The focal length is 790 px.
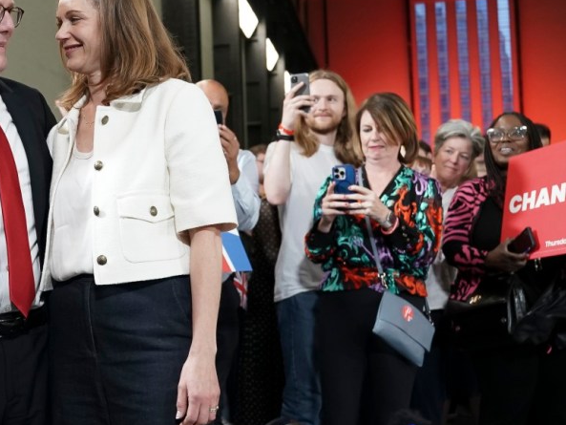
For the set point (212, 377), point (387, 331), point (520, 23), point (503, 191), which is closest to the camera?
point (212, 377)

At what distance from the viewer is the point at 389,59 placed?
1698cm

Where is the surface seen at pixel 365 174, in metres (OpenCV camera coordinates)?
(0.28, -0.13, 2.73)

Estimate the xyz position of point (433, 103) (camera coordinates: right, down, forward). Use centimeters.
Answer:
(314, -227, 1685)

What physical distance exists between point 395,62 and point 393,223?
1487 centimetres

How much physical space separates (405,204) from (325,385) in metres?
0.65

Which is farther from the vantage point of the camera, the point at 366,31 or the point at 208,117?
the point at 366,31

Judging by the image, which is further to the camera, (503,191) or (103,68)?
(503,191)

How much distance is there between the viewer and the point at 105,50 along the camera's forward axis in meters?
1.59

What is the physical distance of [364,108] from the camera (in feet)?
9.38

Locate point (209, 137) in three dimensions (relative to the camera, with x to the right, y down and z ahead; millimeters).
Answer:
(-145, -149, 1552)

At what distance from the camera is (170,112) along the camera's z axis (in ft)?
5.08

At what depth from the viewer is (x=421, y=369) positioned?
3752 millimetres

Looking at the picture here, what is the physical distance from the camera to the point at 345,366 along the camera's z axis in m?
2.54

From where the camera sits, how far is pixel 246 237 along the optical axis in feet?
13.3

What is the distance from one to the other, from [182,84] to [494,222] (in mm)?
1710

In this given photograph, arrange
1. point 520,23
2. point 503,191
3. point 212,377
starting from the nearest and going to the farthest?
point 212,377 → point 503,191 → point 520,23

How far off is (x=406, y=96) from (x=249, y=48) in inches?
239

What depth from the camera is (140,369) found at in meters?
1.44

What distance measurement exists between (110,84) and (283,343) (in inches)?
69.4

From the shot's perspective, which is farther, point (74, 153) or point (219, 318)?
point (219, 318)

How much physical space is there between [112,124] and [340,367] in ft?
4.30

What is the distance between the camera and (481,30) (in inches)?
661
